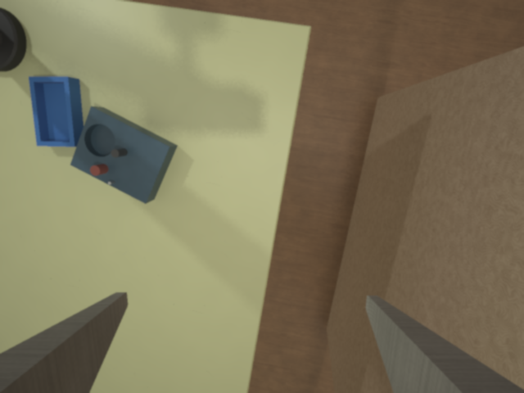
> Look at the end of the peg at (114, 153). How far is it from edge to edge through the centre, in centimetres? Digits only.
1.1
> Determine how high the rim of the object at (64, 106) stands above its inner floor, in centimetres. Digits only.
1.9
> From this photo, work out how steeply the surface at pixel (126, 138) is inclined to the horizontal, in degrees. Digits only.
0
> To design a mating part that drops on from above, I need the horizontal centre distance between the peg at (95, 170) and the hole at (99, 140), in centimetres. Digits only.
4.0
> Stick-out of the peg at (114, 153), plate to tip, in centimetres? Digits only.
2.4
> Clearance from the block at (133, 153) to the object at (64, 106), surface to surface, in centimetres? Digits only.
0.6
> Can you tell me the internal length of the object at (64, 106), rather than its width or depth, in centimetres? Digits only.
8.4
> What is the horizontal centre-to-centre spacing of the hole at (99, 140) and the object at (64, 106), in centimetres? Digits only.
8.3
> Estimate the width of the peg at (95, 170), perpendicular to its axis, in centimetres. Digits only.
1.4
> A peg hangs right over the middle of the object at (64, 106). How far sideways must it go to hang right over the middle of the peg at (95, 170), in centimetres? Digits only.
11.0
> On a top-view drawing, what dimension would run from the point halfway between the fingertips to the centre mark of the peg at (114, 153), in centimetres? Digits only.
23.4
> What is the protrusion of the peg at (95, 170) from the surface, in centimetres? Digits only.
2.2
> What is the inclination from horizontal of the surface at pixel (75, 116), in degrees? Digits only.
88
